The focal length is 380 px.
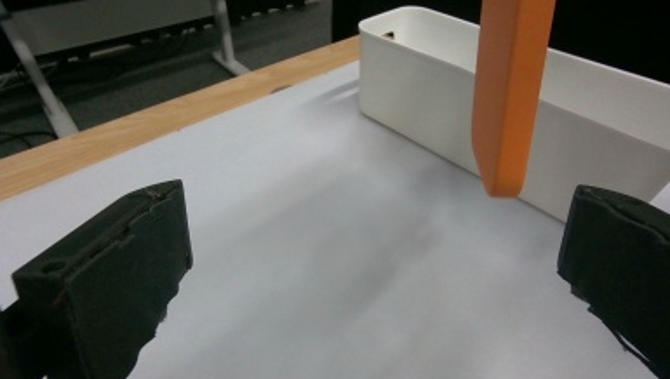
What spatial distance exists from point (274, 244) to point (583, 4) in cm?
81.4

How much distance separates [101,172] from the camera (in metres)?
0.335

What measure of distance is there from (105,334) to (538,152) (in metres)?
0.297

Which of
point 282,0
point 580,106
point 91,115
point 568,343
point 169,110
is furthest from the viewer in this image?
point 282,0

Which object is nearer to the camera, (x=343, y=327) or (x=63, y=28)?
(x=343, y=327)

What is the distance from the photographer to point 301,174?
1.114 feet

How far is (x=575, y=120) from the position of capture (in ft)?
0.826

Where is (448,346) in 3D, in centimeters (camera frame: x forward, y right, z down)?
(22.9, 6.9, 9.5)

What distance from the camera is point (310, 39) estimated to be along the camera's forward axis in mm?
2171

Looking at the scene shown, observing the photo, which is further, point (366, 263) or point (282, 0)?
point (282, 0)

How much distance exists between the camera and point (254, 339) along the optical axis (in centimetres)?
23.0

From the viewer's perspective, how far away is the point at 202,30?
85.87 inches

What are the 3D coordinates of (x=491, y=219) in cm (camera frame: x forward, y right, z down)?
(30.5, 12.7, 2.5)

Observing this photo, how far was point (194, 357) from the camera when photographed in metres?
0.221

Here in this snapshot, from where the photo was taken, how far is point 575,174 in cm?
27.2

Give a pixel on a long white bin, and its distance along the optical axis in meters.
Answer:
(597, 122), 0.243 meters

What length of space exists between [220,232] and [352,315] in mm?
119

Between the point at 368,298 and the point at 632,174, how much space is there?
0.633ft
